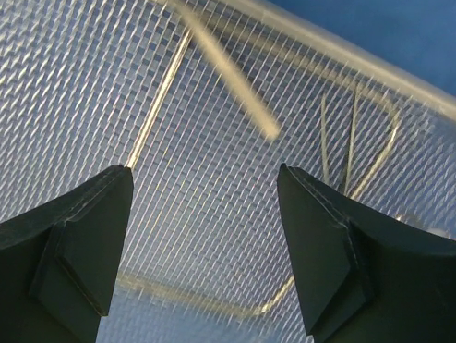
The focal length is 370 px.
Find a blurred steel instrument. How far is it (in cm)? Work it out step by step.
Location: (225, 78)
Endpoints: (176, 0), (276, 138)
Apparent span = sqrt((276 - 176)^2 + (138 - 0)^2) = 170 px
True span ≈ 10.4 cm
Distance from the camera = focal length * true span / apparent span = 370 * 10.4 / 170 = 22.6 cm
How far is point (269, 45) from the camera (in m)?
0.21
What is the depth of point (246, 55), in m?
0.21
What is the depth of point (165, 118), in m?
0.23
